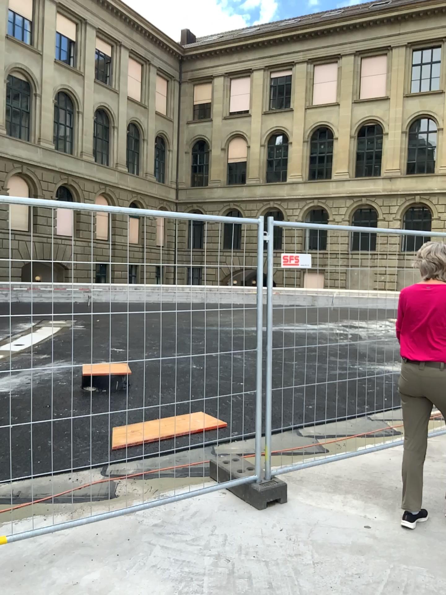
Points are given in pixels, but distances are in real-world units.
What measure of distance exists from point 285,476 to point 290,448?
2.00ft

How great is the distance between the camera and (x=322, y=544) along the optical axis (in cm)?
290

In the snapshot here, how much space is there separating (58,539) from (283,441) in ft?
7.51

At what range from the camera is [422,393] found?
307 cm

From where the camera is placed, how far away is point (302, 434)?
478 centimetres

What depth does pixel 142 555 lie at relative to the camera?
276cm

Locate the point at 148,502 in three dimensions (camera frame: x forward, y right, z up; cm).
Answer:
(336, -51, -140)

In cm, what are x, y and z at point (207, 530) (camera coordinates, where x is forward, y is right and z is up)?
(305, -11, -144)

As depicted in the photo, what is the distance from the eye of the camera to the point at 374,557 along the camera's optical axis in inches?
109

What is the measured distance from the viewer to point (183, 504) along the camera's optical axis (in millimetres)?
3369

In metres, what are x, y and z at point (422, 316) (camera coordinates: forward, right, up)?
(3.08, 1.24, -0.13)

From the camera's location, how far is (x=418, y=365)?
3109 millimetres

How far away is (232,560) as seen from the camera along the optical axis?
2.74 metres

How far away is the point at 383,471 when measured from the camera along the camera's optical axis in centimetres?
395
